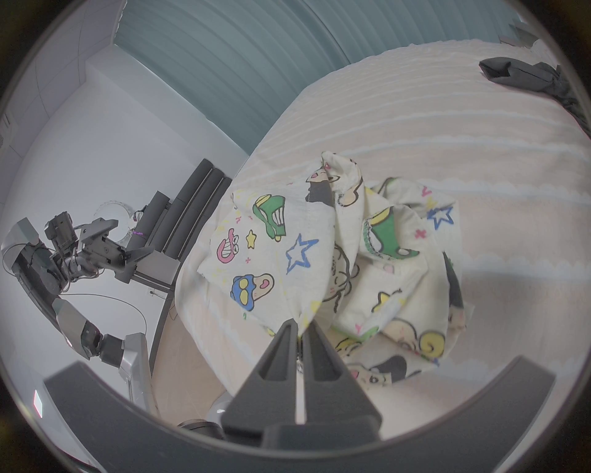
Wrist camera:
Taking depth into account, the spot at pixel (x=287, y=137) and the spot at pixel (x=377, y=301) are 51 cm apart.
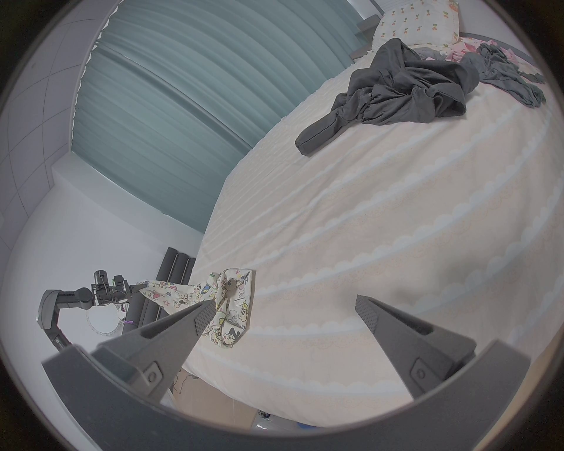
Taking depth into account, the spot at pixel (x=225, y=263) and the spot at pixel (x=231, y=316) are 22 cm apart.
